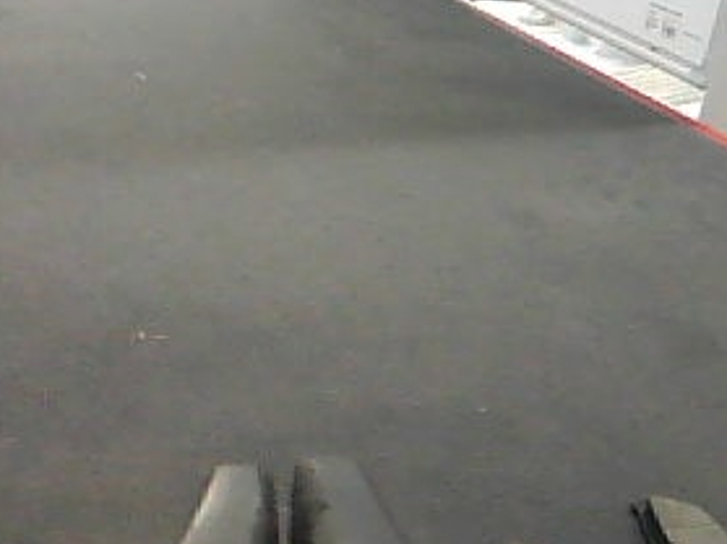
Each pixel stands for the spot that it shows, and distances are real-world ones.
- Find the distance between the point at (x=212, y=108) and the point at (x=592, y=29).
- They're about 0.501 metres apart.
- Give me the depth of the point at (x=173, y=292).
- Estimated at 0.713 metres.
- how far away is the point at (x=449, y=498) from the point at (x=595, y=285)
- 0.272 metres or so.
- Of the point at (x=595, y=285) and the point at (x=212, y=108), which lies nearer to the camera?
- Going with the point at (x=595, y=285).
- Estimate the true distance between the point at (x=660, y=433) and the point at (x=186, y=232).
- It's about 0.304 metres.
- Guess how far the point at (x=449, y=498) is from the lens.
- It's 0.588 metres away.
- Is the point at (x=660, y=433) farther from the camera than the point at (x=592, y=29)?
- no
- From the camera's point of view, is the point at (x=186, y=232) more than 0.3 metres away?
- yes
